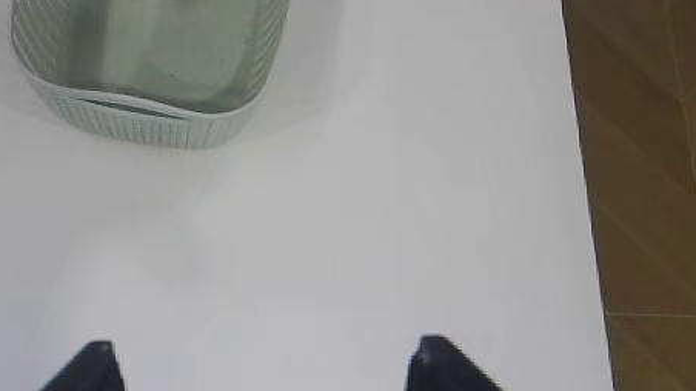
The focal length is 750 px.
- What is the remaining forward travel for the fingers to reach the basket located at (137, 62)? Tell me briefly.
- About 41.5 cm.
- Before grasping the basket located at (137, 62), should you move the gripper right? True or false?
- False
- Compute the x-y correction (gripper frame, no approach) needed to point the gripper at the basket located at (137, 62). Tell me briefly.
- It's 7.8 cm left and 5.5 cm down.
